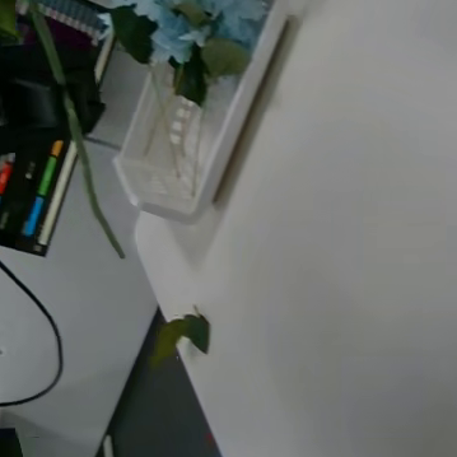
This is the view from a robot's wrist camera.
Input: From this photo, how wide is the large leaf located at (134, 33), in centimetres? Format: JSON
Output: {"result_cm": 5.5}
